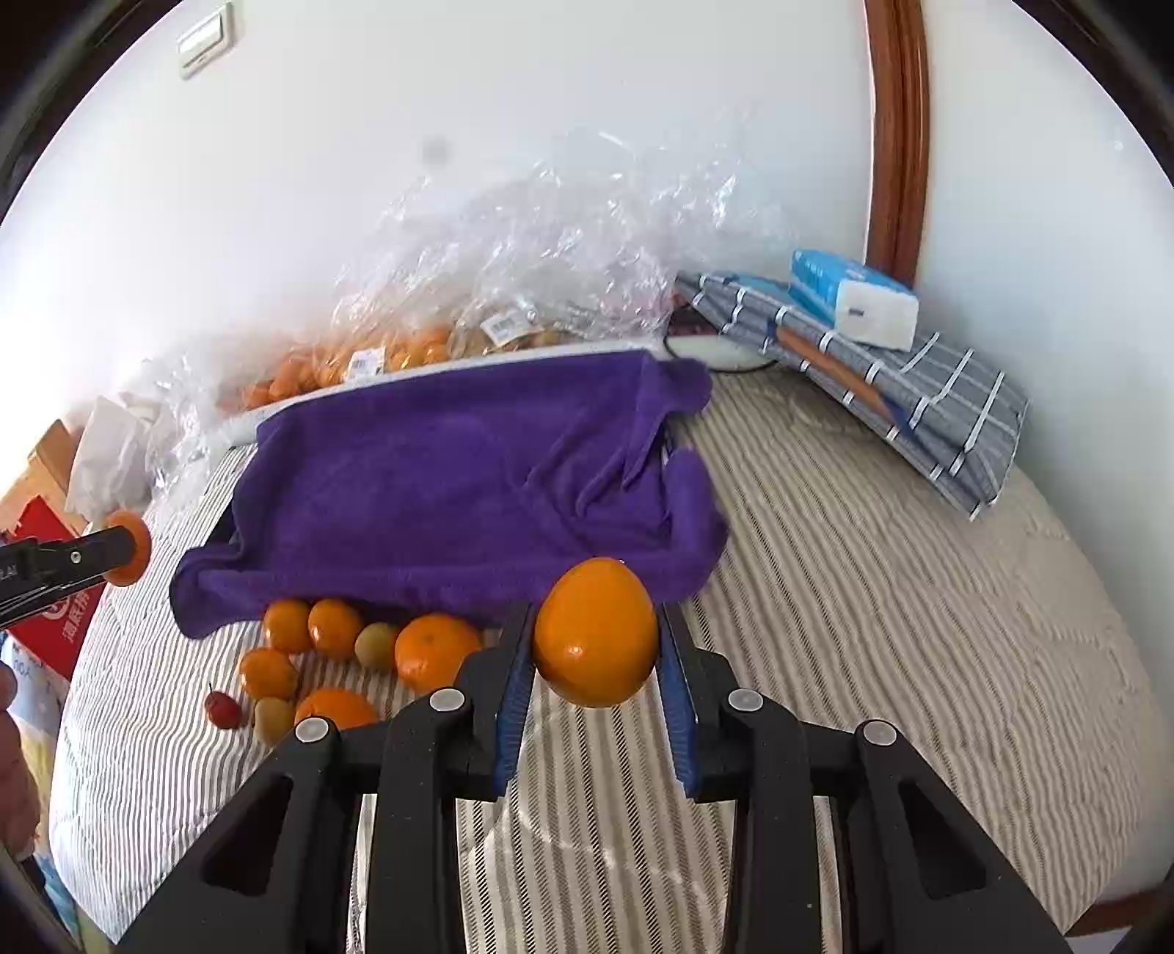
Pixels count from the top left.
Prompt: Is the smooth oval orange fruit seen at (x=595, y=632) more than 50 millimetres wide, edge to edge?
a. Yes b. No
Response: b.

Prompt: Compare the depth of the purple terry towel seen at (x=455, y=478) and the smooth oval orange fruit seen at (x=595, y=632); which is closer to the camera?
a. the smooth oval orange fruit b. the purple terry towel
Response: a.

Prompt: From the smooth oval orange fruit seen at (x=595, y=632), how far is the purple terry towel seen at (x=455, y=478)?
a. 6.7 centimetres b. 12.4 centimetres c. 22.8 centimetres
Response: c.

